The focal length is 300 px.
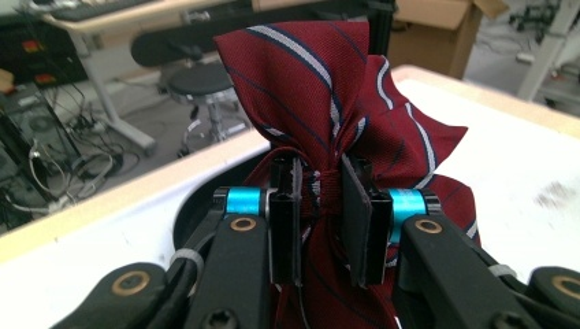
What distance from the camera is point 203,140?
1507 millimetres

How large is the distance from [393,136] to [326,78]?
0.029 m

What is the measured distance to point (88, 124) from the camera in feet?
5.523

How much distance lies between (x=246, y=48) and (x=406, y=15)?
204.4 cm

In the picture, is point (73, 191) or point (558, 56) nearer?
point (73, 191)

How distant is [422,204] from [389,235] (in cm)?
1.2

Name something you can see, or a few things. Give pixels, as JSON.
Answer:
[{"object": "tie", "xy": [322, 103]}]

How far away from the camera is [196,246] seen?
0.067m

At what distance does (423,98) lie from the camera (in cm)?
52.1

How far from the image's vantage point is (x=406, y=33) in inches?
74.87

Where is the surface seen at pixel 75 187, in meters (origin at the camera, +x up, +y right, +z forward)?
(-0.101, -0.954, 1.311)

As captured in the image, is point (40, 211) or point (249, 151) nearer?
point (249, 151)

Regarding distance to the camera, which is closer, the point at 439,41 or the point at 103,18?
the point at 103,18

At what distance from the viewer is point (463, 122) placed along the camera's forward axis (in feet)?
1.485

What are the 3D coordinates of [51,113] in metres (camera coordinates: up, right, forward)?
(0.225, -1.048, 1.290)

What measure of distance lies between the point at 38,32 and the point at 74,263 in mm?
2417

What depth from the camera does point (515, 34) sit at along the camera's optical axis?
275.8 centimetres

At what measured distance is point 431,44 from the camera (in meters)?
1.825
